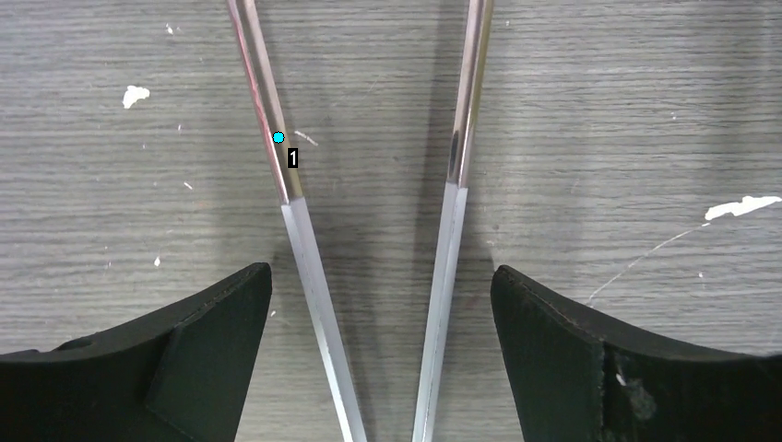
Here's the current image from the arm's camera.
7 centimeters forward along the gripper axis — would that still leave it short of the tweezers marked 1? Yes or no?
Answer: No.
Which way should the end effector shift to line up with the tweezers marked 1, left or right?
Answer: Left.
